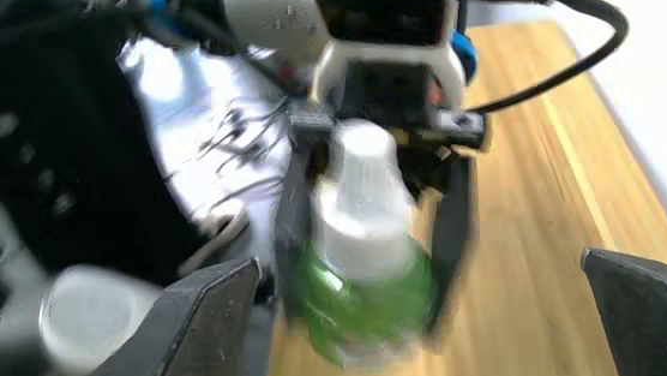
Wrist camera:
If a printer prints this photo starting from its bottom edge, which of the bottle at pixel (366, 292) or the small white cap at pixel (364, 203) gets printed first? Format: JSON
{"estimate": "the bottle"}

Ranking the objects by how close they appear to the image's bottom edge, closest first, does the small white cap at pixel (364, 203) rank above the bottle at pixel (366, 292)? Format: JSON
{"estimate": "no"}

